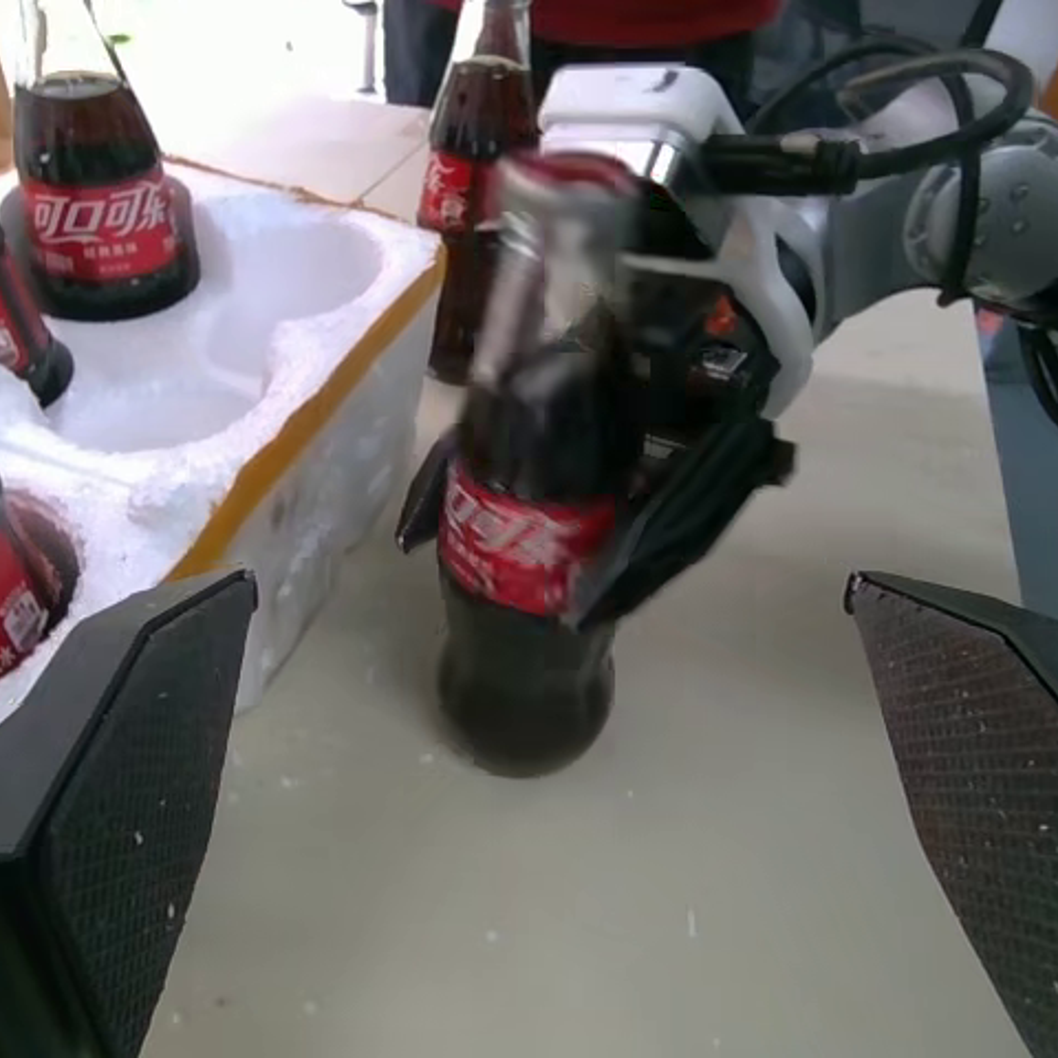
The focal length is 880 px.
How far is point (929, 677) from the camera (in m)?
0.09
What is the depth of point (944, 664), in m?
0.08
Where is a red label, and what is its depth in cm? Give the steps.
Location: (521, 552)
Endpoints: (440, 528), (587, 559)
Apparent span = sqrt((587 - 440)**2 + (559 - 528)**2) = 150 px
Physical span ~ 4.0 cm
Depth = focal length * physical span / apparent span = 880 * 4.0 / 150 = 23.5 cm
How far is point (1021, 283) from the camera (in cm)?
29.0
